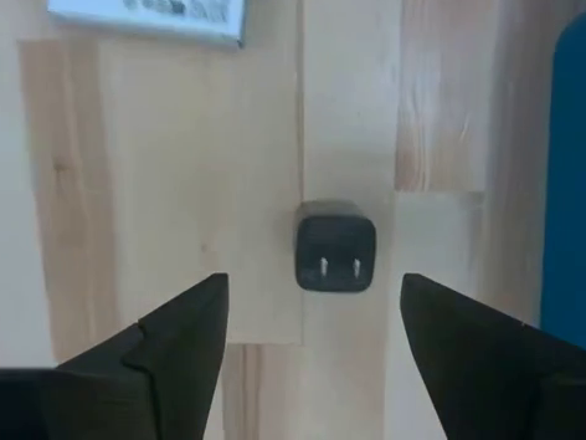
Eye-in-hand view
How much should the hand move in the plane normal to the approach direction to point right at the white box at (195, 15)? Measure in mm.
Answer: 45mm to the left, 76mm up
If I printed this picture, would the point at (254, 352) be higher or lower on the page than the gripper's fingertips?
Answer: lower
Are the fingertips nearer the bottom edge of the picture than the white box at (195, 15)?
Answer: yes
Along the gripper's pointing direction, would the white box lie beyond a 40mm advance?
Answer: yes
